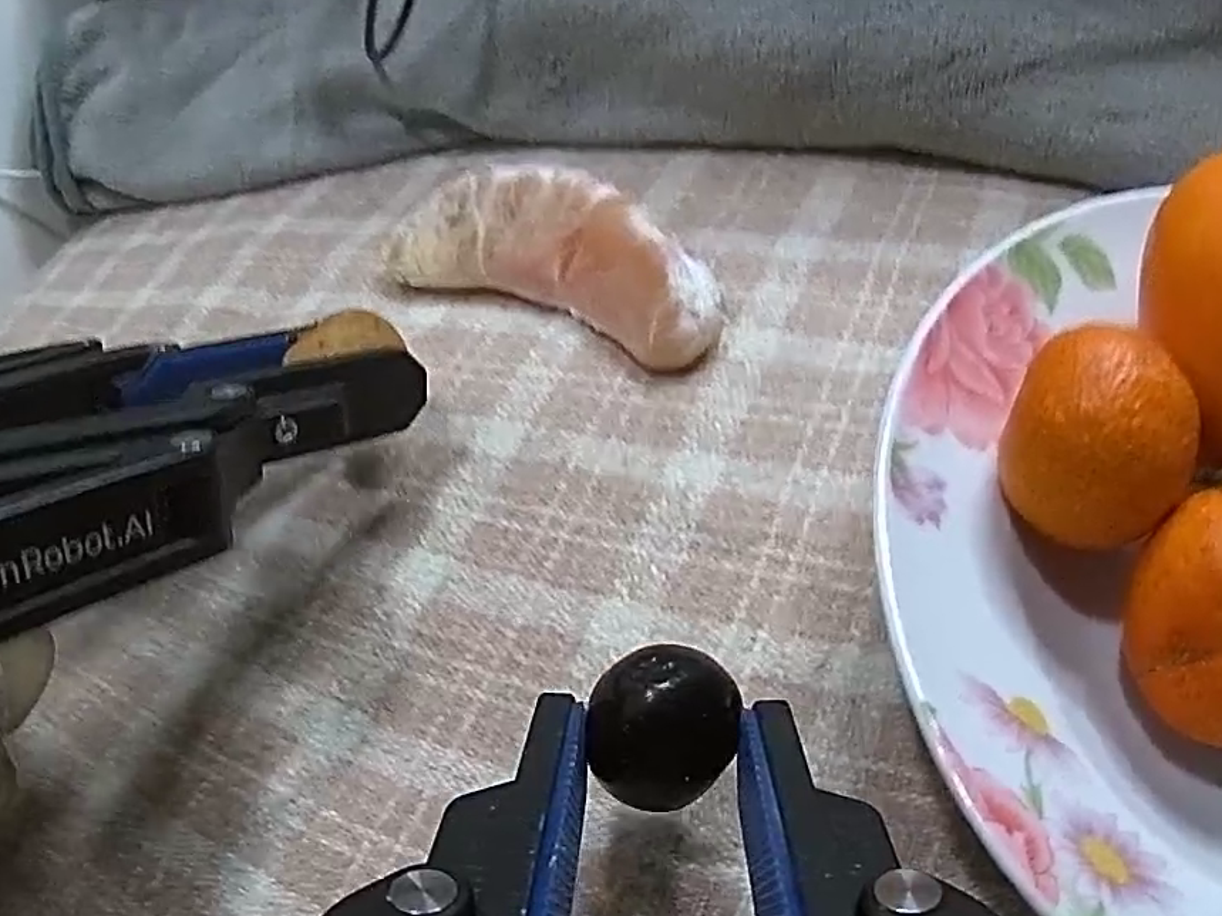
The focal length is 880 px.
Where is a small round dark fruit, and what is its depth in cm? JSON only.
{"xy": [665, 706], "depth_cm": 11.6}
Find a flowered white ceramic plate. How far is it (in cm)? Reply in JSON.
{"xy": [1060, 801], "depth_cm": 10.8}
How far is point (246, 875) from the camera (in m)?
0.149
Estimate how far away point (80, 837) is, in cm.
16.0
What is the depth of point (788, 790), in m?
0.098
